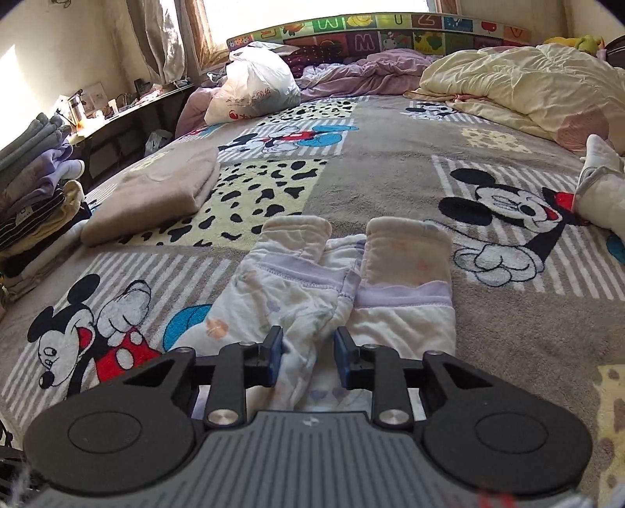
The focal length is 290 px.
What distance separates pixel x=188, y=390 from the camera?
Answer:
7.3 centimeters
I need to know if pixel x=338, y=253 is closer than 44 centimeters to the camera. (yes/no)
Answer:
yes
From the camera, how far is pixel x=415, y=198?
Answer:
33.4 centimeters
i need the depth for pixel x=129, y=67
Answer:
145.9 centimeters
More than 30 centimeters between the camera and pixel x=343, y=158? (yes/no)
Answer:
yes
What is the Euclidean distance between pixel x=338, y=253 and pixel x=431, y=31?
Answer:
150.8 centimeters
